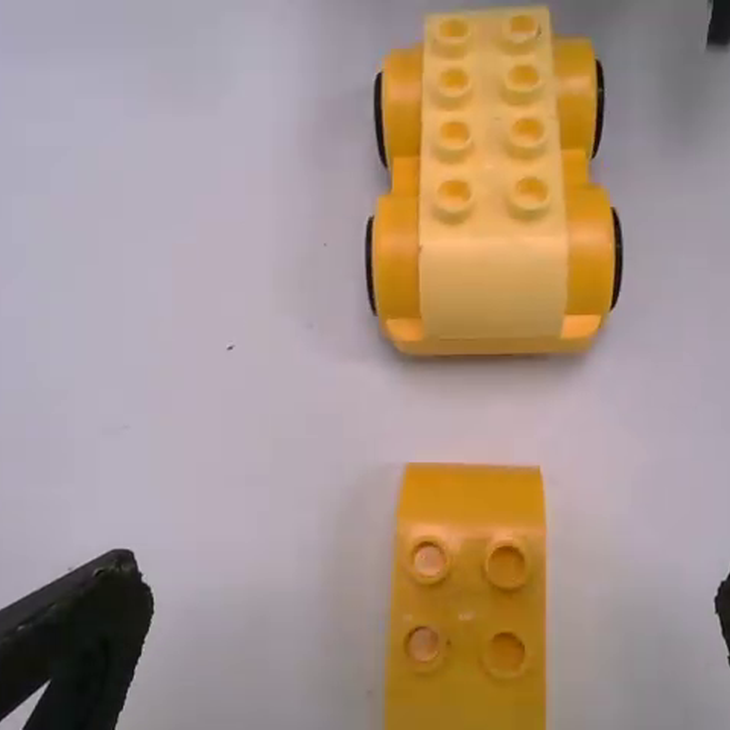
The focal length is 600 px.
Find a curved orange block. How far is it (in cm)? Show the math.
Location: (469, 595)
Edge pixels: (391, 596), (545, 596)
Apparent size = 545 - 391 = 154 px
Physical size ~ 3.0 cm
Distance from the camera = focal length * physical size / apparent size = 600 * 3.0 / 154 = 11.7 cm
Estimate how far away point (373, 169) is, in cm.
18.3
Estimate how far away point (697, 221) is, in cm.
16.8
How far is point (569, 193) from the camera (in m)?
0.136
